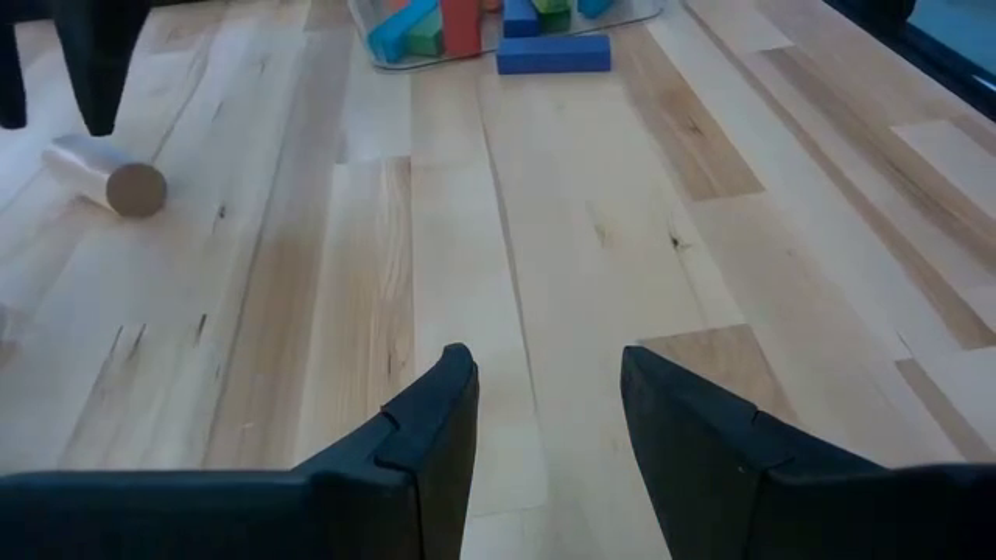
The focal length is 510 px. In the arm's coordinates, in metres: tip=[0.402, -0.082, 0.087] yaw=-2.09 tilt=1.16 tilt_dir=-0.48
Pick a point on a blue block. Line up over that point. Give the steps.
Blue block: pixel (531, 55)
Where the gripper would land: (553, 512)
Gap right in the image ≈ 0.005 m, after correcting for the viewing angle (in raw pixels, the point is left of the landing spot)
Gap up in the image ≈ 0.279 m
Image right, in the arm's axes = (cos(yaw), sin(yaw)) = (cos(-2.09), sin(-2.09)) = (-0.496, -0.868)
Image up, in the arm's axes = (-sin(yaw), cos(yaw)) = (0.868, -0.496)
Move = gap right × image right + gap up × image up = 0.005 × (-0.496, -0.868) + 0.279 × (0.868, -0.496) = (0.240, -0.143) m
Target = tip + move = (0.402, -0.082) + (0.240, -0.143) = (0.642, -0.225) m
Distance to move = √(0.240² + (-0.143)²) = 0.279 m
Lined up before the move (within 0.02 m)? 0.279 ≥ 0.02, so no
